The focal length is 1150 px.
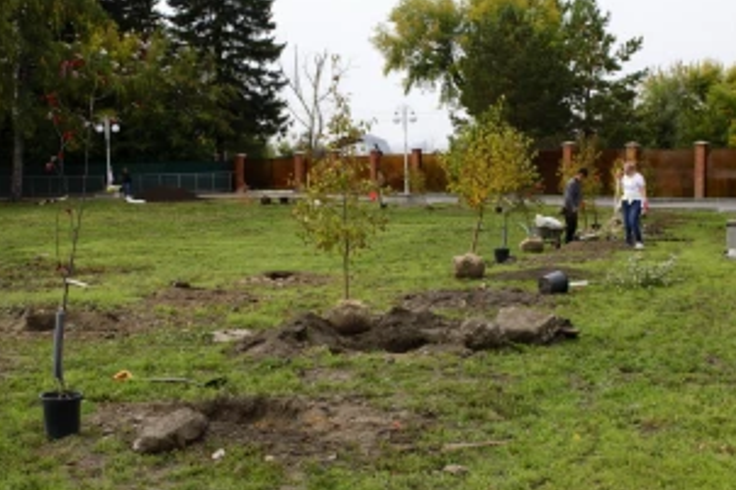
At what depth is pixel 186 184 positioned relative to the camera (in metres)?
58.0

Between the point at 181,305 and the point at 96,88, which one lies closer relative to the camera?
the point at 181,305

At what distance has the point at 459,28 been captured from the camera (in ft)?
243

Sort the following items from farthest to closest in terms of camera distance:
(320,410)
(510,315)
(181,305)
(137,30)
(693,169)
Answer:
(137,30)
(693,169)
(181,305)
(510,315)
(320,410)

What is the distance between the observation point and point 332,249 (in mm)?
13449

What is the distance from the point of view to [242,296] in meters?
14.9

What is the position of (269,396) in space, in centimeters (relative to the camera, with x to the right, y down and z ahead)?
(-72, 110, 832)

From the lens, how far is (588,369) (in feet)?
30.6

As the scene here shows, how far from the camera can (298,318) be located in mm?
11113

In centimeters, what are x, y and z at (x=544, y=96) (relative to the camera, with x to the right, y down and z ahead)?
(812, -681, 5307)

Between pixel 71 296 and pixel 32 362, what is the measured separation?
5.16 metres

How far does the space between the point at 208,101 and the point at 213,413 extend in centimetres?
5343

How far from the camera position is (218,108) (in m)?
61.5

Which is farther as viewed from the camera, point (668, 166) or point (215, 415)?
point (668, 166)

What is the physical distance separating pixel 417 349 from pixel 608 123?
4926 cm

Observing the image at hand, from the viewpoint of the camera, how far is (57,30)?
48718 millimetres

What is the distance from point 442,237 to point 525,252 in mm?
4541

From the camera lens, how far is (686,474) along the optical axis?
20.6 feet

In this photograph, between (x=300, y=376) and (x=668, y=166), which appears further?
(x=668, y=166)

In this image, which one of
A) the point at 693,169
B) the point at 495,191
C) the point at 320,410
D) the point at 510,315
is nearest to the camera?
the point at 320,410

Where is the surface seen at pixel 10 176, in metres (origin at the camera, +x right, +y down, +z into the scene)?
(-16.82, -3.19, 54.56)

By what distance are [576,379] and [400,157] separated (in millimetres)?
42855

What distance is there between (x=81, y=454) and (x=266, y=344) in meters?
3.49
